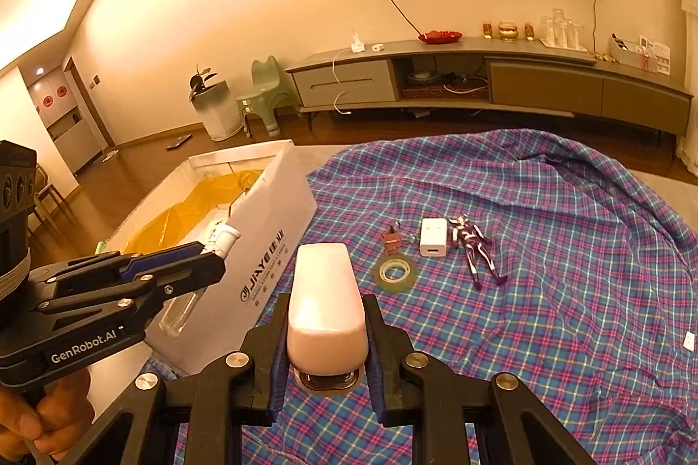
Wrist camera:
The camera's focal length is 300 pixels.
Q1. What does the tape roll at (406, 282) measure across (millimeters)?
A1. 47 mm

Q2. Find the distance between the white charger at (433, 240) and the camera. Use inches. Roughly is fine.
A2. 13 in

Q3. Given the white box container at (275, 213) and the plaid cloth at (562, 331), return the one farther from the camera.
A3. the white box container

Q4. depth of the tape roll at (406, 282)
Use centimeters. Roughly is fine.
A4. 31 cm

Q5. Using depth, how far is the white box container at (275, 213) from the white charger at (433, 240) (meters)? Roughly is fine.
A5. 0.19 m

